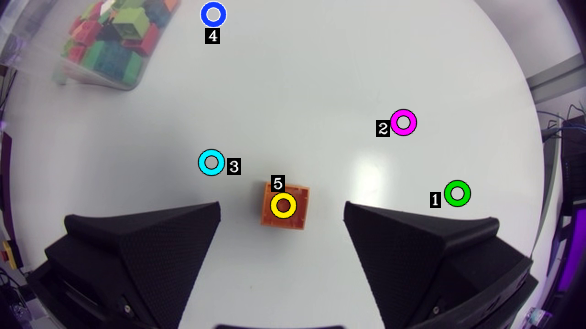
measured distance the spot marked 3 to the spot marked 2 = 18 cm
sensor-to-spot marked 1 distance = 17 cm
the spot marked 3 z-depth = 17 cm
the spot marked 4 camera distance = 18 cm
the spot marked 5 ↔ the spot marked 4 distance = 21 cm
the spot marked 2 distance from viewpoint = 18 cm
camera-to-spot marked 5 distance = 15 cm
